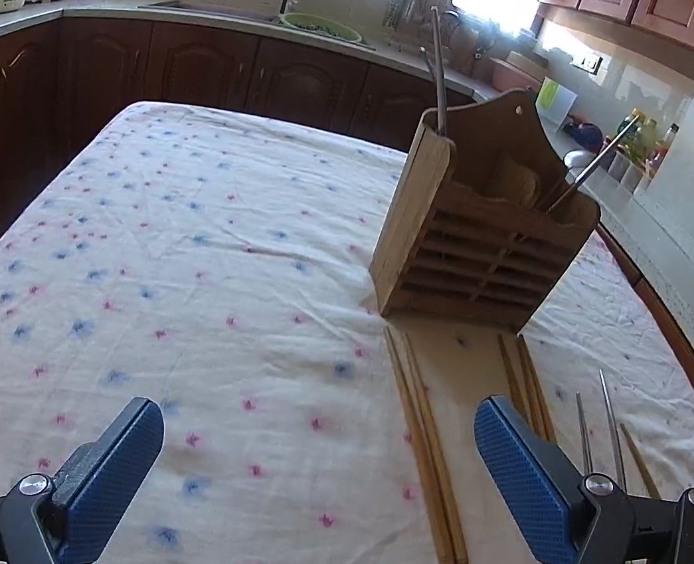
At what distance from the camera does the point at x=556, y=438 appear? 0.27m
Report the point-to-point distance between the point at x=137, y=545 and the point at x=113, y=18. 1.41m
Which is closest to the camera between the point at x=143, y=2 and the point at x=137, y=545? the point at x=137, y=545
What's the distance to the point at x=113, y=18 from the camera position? 0.94m
